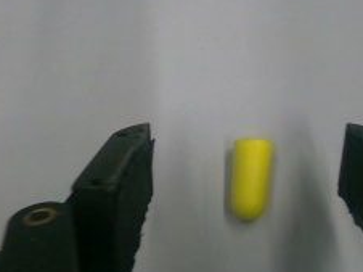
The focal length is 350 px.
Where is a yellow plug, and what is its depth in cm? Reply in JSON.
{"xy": [249, 176], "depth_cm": 10.9}
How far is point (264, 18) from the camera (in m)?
0.139
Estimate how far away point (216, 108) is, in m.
0.127
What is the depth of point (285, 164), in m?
0.121
